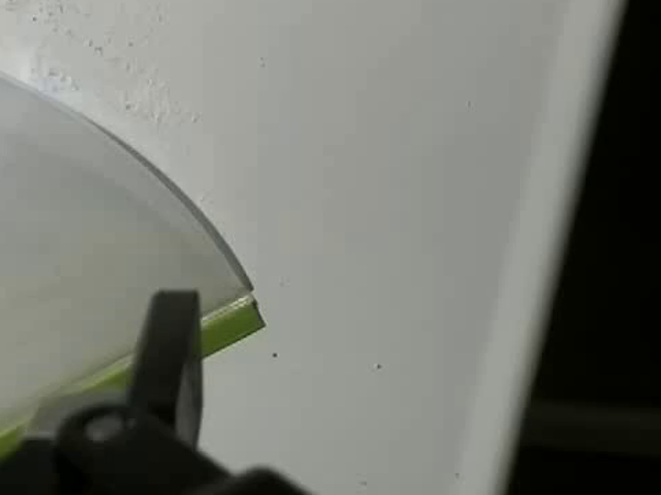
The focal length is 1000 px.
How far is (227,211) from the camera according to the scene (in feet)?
1.361

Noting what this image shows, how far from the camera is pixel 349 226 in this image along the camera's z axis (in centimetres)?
42.0

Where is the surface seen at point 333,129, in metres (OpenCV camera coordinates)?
(0.001, -0.048, 0.408)

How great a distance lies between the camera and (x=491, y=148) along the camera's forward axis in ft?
1.360

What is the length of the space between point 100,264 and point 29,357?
0.166 feet

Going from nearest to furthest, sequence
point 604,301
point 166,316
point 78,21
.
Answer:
point 166,316
point 78,21
point 604,301

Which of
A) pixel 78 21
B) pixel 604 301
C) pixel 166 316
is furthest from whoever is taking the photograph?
pixel 604 301

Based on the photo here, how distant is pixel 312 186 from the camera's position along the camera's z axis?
41.4 centimetres

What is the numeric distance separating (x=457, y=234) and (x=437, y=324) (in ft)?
0.134

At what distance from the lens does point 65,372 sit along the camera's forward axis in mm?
424

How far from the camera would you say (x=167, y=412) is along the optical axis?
0.126 meters

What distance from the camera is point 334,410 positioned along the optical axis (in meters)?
0.444

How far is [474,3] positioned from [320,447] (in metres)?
0.202

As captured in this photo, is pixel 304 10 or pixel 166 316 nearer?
pixel 166 316

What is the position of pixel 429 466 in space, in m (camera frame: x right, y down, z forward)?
(0.044, 0.098, 0.454)

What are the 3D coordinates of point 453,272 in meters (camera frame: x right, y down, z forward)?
(0.052, 0.011, 0.429)

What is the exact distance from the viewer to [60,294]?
41.7 centimetres

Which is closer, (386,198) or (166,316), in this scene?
(166,316)

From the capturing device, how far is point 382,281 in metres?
0.427

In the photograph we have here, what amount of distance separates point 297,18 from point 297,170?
0.202 ft

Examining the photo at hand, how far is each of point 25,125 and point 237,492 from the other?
13.00 inches
